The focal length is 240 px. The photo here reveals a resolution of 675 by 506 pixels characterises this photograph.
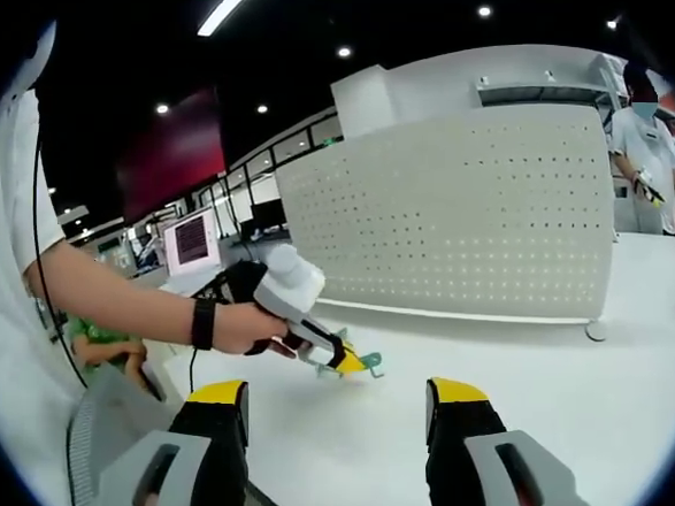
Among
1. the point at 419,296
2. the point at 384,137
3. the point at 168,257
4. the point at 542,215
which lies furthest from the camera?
the point at 168,257

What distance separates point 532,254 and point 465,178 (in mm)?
170

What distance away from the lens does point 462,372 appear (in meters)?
0.284

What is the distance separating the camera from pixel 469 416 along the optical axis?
0.196ft

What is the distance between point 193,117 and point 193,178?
8.64 inches

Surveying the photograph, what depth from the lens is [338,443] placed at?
22.1 cm

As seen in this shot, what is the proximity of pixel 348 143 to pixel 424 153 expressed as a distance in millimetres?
155

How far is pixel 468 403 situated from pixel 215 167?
31.15 inches

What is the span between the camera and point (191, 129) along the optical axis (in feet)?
2.064

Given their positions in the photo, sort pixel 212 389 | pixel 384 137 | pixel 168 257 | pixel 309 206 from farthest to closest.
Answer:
pixel 168 257 > pixel 309 206 > pixel 384 137 > pixel 212 389

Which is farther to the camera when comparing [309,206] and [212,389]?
[309,206]

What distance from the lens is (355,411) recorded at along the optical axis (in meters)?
0.268

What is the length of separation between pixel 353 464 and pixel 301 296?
0.203m

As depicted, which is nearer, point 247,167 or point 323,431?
point 323,431

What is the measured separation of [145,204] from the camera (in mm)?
711

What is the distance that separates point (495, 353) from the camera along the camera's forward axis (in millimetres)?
293

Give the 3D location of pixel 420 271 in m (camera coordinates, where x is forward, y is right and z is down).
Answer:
(0.447, 0.159, 0.035)

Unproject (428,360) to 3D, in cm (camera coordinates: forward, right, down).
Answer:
(33.2, 14.2, 16.5)

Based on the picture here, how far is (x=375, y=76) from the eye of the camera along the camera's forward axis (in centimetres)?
228.4

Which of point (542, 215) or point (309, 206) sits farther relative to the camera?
point (309, 206)

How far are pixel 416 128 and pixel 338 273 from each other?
36.3 centimetres

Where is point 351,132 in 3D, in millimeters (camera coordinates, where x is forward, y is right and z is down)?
(2704, 166, -1467)

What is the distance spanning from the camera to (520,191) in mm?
292
